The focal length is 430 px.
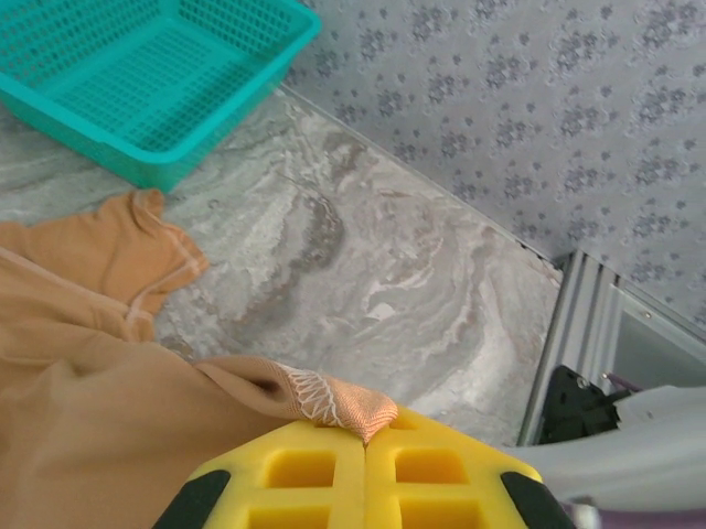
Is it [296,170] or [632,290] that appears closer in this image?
[296,170]

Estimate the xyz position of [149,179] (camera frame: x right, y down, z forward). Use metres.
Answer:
(-0.220, -0.091, 0.454)

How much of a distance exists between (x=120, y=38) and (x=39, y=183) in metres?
0.253

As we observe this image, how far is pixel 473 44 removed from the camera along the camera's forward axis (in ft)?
1.778

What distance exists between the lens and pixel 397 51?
594 millimetres

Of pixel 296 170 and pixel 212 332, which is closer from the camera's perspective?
pixel 212 332

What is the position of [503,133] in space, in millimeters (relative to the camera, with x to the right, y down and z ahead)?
(203, -184, 603)

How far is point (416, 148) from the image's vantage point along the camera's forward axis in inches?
27.07

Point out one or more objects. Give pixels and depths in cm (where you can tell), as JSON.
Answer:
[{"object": "basket", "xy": [145, 77], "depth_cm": 56.8}, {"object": "shirt", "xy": [111, 419]}]

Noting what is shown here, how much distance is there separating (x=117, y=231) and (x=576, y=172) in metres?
0.572

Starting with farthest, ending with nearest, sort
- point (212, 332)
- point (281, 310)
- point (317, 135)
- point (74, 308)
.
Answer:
point (317, 135) > point (281, 310) > point (212, 332) > point (74, 308)

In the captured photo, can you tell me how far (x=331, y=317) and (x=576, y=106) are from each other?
39.9 cm

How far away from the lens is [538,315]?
22.59 inches

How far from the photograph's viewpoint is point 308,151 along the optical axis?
23.45 inches

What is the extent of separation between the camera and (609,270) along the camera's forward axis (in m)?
0.662

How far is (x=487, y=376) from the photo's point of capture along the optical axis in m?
0.503

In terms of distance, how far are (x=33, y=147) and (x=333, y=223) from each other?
1.131ft

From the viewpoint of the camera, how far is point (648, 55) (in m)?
0.464
